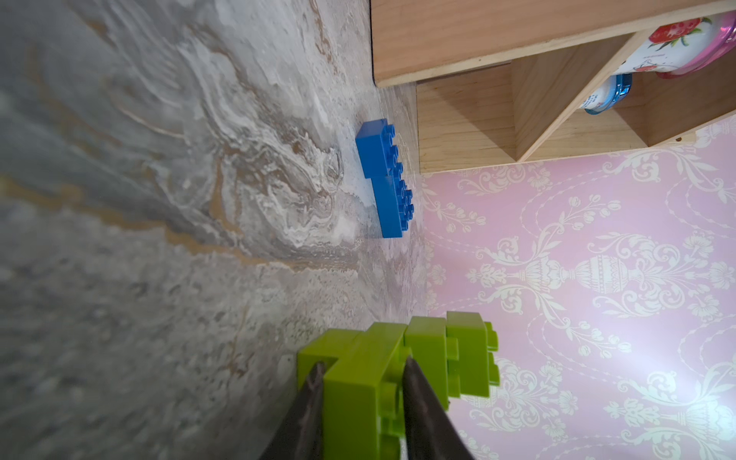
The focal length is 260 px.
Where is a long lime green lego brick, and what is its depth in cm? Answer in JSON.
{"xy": [361, 411], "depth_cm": 7.9}
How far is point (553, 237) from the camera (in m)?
0.612
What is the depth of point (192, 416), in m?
0.064
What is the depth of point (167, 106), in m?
0.062
